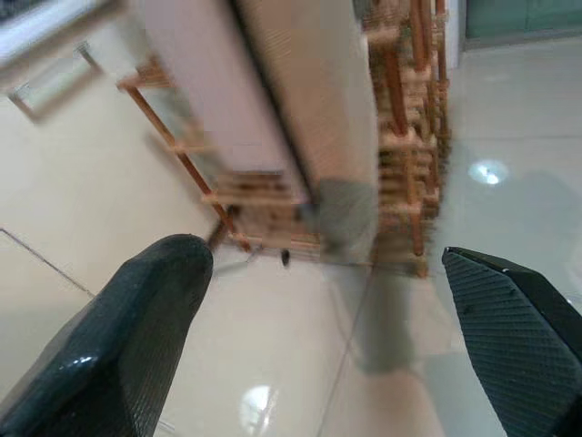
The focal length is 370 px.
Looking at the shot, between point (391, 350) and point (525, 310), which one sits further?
point (391, 350)

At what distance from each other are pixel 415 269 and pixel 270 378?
428 millimetres

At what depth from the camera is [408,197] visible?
2.450 feet

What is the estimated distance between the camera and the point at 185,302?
0.280 feet

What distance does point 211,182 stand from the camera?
100.7 centimetres

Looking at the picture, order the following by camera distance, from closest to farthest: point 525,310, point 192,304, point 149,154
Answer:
point 525,310 → point 192,304 → point 149,154

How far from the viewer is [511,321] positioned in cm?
7.3

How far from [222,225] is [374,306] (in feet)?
1.715

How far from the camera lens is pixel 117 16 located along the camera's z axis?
2.604 ft

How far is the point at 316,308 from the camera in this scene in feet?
2.988

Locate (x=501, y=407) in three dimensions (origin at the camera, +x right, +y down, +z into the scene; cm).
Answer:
(4.4, 4.0, 7.7)

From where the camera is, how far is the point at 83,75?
0.746 metres

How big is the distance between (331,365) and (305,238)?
346 mm

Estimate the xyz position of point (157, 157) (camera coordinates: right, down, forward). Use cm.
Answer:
(-33.5, -15.1, 90.6)

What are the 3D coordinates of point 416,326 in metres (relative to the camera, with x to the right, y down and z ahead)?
(0.275, 0.243, 0.827)

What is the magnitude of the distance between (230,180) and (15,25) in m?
0.522

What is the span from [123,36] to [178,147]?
0.264 metres

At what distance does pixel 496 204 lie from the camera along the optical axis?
95.5cm

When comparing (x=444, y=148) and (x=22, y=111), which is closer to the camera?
(x=22, y=111)

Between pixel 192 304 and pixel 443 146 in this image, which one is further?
pixel 443 146

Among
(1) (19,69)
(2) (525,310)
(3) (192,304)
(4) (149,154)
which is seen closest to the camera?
(2) (525,310)

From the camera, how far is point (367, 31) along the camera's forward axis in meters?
0.511
